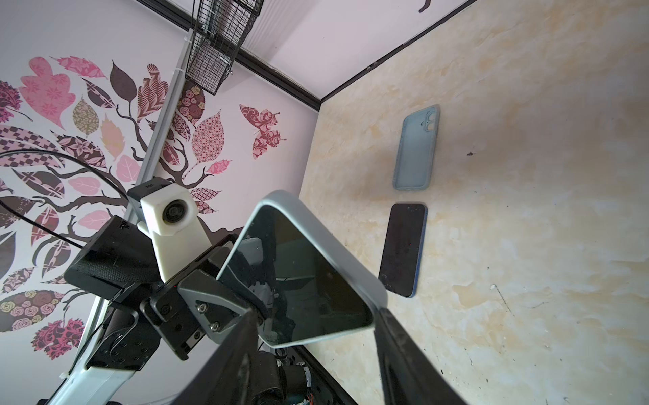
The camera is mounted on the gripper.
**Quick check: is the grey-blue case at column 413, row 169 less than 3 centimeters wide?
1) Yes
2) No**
2) No

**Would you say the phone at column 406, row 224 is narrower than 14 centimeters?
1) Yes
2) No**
1) Yes

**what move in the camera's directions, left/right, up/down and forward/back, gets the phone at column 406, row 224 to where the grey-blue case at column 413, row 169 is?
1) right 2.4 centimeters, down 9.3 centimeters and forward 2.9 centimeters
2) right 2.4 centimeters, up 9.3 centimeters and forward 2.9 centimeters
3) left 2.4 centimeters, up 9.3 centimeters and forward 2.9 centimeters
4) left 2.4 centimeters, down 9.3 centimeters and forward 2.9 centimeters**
2) right 2.4 centimeters, up 9.3 centimeters and forward 2.9 centimeters

